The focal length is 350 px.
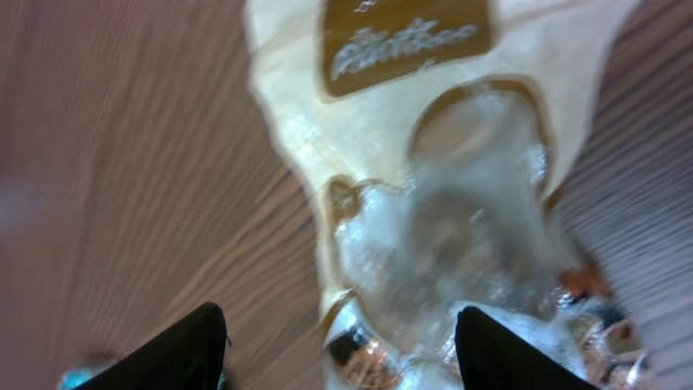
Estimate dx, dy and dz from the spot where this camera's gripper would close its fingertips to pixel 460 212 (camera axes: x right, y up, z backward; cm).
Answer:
(5.1, 2.6, -5.8)

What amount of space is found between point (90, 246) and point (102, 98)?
0.480 ft

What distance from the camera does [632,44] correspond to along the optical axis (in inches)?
5.00

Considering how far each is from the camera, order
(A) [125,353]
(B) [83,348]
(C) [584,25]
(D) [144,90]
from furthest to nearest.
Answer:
(B) [83,348], (A) [125,353], (D) [144,90], (C) [584,25]

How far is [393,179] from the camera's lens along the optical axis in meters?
0.164

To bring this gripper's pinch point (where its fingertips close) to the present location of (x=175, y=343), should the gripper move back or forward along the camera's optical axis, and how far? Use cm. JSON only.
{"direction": "back", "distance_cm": 2.5}

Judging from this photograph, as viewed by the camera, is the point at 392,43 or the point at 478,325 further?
the point at 392,43

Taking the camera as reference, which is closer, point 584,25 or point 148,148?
point 584,25

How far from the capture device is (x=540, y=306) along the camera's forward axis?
0.141 m

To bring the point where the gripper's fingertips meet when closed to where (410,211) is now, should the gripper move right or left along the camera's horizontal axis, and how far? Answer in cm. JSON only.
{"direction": "right", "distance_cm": 3.2}

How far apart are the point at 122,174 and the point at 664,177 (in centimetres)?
31.7

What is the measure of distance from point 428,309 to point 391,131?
0.084 meters

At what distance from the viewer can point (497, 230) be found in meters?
0.147

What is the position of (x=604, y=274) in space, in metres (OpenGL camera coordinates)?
(0.117, -0.037, -0.156)

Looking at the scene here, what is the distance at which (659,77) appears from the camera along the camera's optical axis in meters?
0.127

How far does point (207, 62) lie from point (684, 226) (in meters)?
0.239

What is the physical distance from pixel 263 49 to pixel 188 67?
5.5 centimetres

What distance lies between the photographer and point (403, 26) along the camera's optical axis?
0.143 m

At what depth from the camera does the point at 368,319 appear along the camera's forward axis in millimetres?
185

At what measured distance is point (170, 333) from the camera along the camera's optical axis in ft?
0.240

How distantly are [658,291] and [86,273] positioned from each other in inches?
16.66

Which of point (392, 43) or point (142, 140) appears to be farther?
point (142, 140)

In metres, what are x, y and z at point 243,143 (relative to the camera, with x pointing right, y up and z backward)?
(-0.060, 0.029, -0.209)

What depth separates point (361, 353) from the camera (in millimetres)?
189

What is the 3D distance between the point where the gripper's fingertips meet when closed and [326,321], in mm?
111

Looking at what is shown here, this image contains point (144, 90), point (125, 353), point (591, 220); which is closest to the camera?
point (591, 220)

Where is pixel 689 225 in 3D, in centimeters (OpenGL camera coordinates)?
(13.7, -1.3, -13.8)
